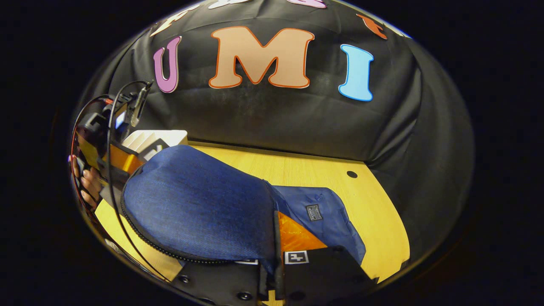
| the yellow wooden desk located at [374, 212] distance from lens | 0.31 m. |
| point [389, 176] ↔ the yellow wooden desk located at [374, 212] distance | 0.48 m. |
| point [389, 176] distance from lens | 0.59 m. |
